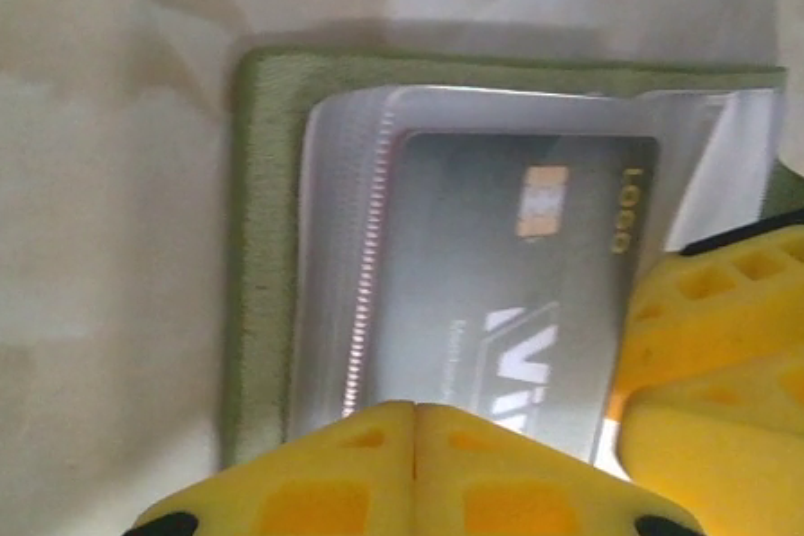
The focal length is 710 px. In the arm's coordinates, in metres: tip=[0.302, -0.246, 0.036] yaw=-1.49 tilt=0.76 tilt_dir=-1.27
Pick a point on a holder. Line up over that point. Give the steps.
Holder: pixel (263, 285)
Where the gripper would land: (374, 412)
Gap right in the image ≈ -0.010 m
Gap up in the image ≈ 0.019 m
Image right, in the arm's axes = (cos(yaw), sin(yaw)) = (cos(-1.49), sin(-1.49)) = (0.081, -0.997)
Image up, in the arm's axes = (-sin(yaw), cos(yaw)) = (0.997, 0.081)
Move = gap right × image right + gap up × image up = -0.010 × (0.081, -0.997) + 0.019 × (0.997, 0.081) = (0.018, 0.012) m
Goal = tip + move = (0.302, -0.246) + (0.018, 0.012) = (0.320, -0.234) m
Length of the move = √(0.018² + 0.012²) = 0.022 m
Lined up before moving (within 0.02 m)? 0.022 ≥ 0.02, so no
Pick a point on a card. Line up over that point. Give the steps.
Card: pixel (511, 267)
Where the gripper would land: (374, 412)
Gap right in the image ≈ 0.023 m
Gap up in the image ≈ 0.017 m
Image right, in the arm's axes = (cos(yaw), sin(yaw)) = (cos(-1.49), sin(-1.49)) = (0.081, -0.997)
Image up, in the arm's axes = (-sin(yaw), cos(yaw)) = (0.997, 0.081)
Move = gap right × image right + gap up × image up = 0.023 × (0.081, -0.997) + 0.017 × (0.997, 0.081) = (0.019, -0.022) m
Goal = tip + move = (0.302, -0.246) + (0.019, -0.022) = (0.321, -0.268) m
Length of the move = √(0.019² + (-0.022)²) = 0.029 m
Lined up before moving (within 0.02 m)? 0.029 ≥ 0.02, so no
